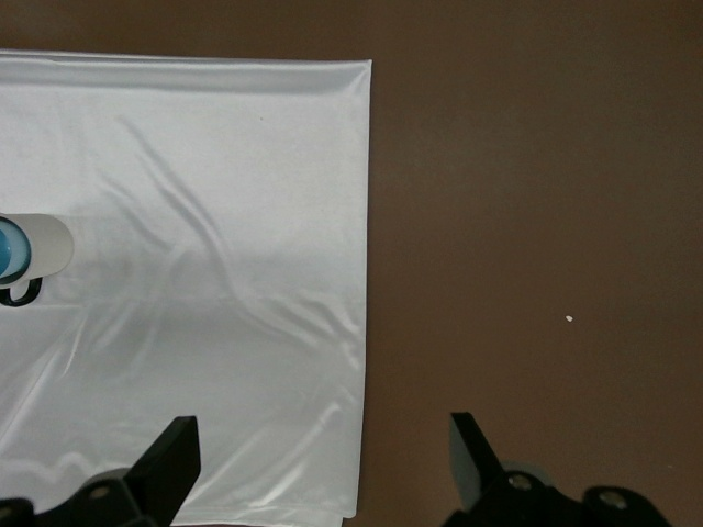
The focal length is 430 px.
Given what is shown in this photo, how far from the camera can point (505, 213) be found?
601 mm

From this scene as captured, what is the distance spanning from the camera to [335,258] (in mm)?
609

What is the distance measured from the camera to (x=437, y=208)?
1.968 feet

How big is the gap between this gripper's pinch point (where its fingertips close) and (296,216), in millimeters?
461

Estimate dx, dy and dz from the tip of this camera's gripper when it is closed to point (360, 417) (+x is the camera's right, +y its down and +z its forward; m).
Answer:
(0.021, 0.171, 0.479)

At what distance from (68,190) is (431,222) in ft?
1.686

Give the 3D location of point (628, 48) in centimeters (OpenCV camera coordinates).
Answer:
(37.1, -29.3, 56.9)

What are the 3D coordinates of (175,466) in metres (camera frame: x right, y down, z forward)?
(-0.054, 0.061, 0.128)

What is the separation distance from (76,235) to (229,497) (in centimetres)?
45.9

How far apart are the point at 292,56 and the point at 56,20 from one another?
1.046 feet

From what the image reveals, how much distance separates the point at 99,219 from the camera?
0.600 metres

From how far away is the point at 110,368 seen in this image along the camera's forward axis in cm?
63.2

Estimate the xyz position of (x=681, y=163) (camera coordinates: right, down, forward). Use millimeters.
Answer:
(459, -143, 590)

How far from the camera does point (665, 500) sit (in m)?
0.664

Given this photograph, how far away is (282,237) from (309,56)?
249 mm

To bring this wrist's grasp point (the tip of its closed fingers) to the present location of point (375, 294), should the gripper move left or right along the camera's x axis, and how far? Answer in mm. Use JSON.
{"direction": "right", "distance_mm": 41}

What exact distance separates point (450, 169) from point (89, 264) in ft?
1.753

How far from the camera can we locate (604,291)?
616mm

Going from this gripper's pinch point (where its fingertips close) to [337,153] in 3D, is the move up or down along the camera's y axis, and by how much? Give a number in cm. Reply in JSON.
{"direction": "up", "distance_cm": 21.5}

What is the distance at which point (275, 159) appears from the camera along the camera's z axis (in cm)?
59.0

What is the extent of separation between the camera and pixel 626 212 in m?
0.600

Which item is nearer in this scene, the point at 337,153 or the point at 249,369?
the point at 337,153

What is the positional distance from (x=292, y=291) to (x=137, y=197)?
255 mm

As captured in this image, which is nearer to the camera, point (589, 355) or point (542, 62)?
point (542, 62)
